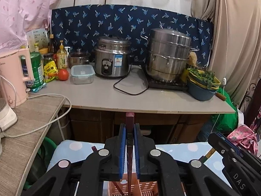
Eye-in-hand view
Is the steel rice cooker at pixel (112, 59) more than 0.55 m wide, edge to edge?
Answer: Nope
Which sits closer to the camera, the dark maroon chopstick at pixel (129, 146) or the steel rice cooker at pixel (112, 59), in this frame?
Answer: The dark maroon chopstick
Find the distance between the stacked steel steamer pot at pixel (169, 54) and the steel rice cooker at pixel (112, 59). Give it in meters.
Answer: 0.34 m
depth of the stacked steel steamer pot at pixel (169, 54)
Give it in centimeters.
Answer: 70 cm
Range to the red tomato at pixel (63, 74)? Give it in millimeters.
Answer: 756 mm
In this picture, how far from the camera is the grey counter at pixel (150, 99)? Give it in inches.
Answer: 28 in
